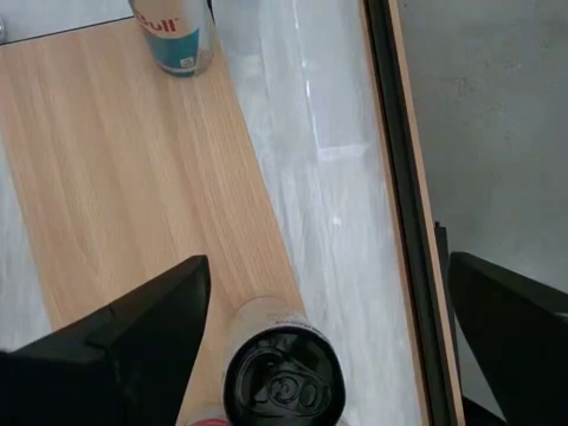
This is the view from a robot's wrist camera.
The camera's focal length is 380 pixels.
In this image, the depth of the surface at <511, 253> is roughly 51 inches.
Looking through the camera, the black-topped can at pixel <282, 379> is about 6 inches away.
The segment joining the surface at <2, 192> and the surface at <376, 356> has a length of 15 inches.
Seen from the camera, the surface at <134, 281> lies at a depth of 12 inches.
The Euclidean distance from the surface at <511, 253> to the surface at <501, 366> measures 56 inches.
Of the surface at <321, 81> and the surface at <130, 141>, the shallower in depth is the surface at <130, 141>.
